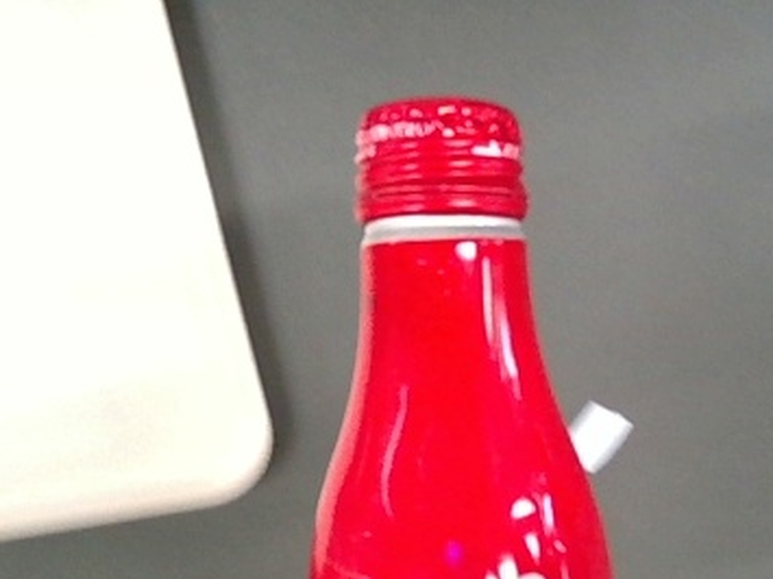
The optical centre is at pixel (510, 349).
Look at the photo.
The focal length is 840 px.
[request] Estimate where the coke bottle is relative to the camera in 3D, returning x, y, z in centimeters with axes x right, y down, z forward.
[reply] [-0.8, 2.6, 12.2]
